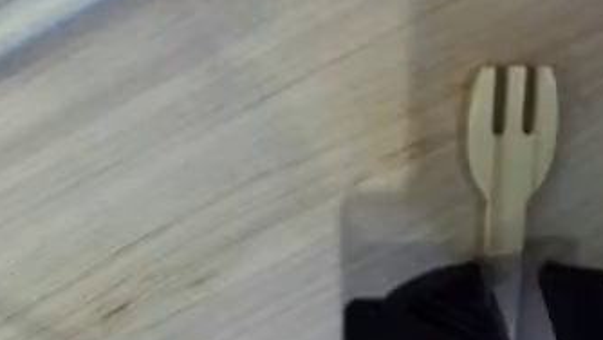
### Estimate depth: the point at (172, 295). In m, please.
0.210 m

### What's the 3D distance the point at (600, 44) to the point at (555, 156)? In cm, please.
3.4 cm

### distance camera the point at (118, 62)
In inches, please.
7.5 in

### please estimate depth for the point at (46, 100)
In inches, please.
7.7 in

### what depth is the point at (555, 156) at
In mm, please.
191 mm

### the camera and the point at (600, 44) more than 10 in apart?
No

